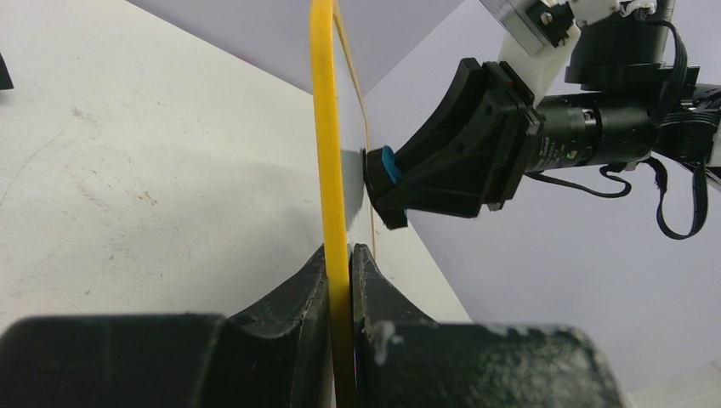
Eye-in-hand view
### How much more depth does the point at (42, 217) have than the point at (108, 382)?
approx. 22.5 centimeters

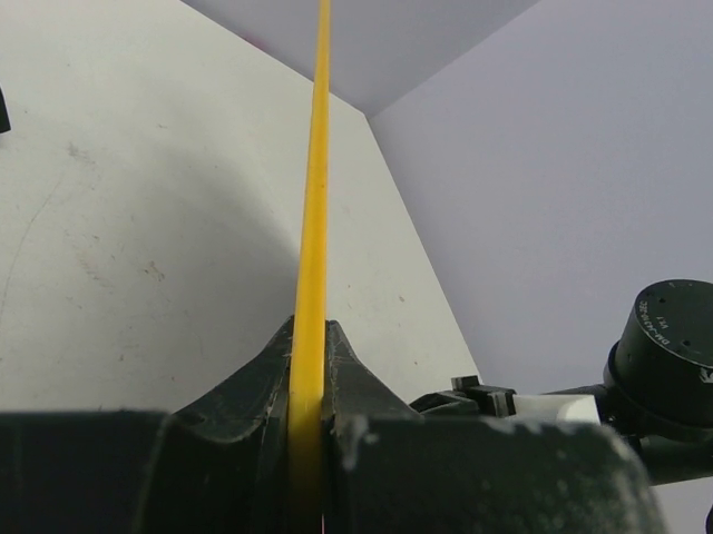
### How much more depth does the point at (375, 126) have than the point at (431, 357)?
approx. 28.8 centimeters

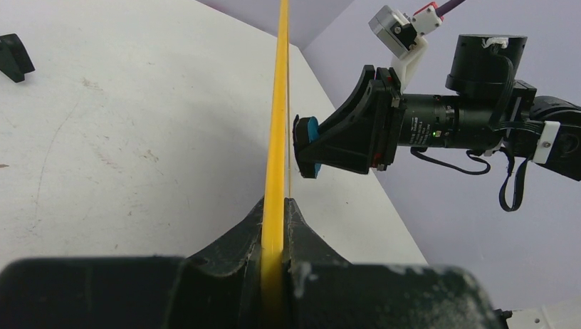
### How much more depth does the point at (163, 55) have than the point at (106, 33)?
approx. 5.8 centimeters

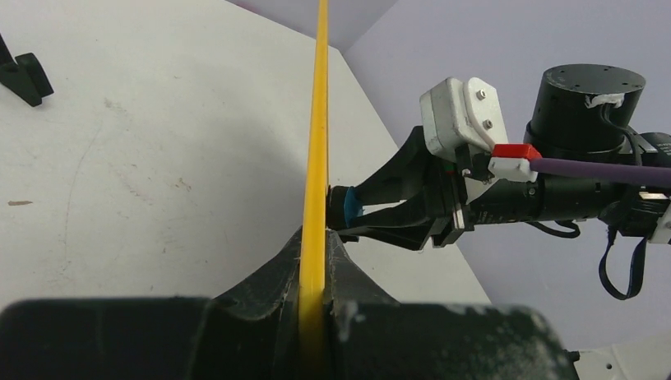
### How much more depth does the point at (104, 294) have than the point at (314, 271)?
approx. 15.2 centimeters

